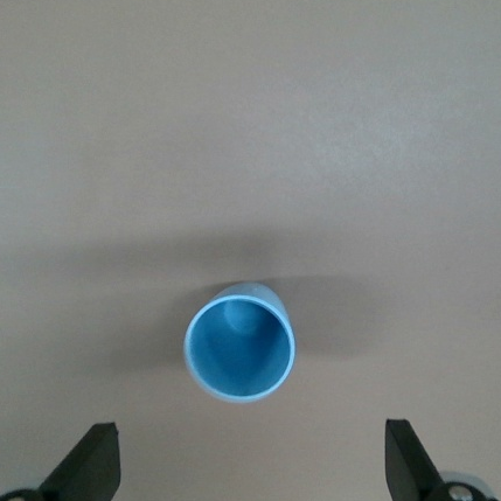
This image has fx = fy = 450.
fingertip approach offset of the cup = 23.8 centimetres
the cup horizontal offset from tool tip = left by 2.6 centimetres
